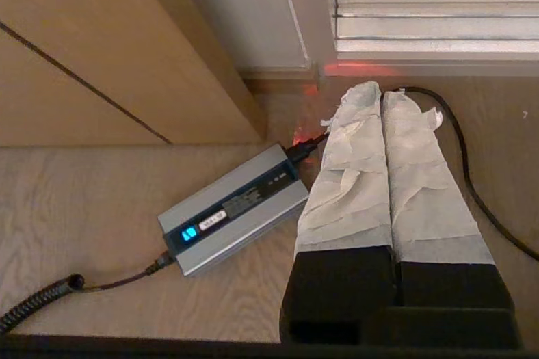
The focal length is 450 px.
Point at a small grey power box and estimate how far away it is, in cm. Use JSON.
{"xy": [221, 217], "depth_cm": 66.8}
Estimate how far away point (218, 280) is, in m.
0.690
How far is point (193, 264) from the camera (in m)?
0.649
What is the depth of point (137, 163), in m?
0.767
